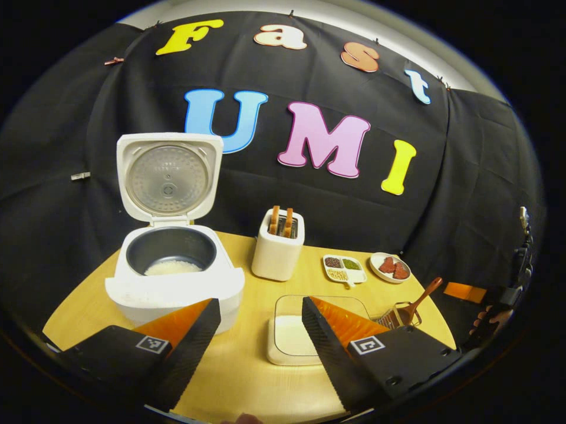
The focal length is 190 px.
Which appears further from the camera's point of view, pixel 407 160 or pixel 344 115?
pixel 407 160

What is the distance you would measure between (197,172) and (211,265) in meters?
0.246

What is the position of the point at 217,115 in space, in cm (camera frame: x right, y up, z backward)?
(-24.1, 43.4, -61.8)

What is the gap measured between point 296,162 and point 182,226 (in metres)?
0.502

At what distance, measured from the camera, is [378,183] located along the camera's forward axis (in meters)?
0.780

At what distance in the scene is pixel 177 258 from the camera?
0.436 metres

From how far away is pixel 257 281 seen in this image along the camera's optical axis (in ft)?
1.697

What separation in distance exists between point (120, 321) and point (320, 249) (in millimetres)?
752

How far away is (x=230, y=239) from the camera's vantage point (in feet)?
2.300

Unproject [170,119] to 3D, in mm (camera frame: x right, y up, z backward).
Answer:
(-447, 447, -590)

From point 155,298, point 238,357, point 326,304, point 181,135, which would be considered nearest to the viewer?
point 326,304

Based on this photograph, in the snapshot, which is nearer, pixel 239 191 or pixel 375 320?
pixel 375 320

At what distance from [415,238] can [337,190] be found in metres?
0.649

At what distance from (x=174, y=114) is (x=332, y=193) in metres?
0.770

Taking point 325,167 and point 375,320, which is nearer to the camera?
point 375,320

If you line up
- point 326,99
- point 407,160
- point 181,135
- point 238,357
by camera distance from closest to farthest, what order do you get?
point 238,357 → point 181,135 → point 326,99 → point 407,160

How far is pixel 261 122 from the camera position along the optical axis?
25.51 inches

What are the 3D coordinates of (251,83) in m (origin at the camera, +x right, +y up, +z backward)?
(-0.100, 0.576, -0.570)

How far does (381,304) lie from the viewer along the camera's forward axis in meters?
0.490

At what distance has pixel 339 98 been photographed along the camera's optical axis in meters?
0.611

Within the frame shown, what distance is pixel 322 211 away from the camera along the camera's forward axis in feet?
2.674

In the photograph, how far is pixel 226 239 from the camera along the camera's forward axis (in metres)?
0.696

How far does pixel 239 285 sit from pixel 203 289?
0.055 m
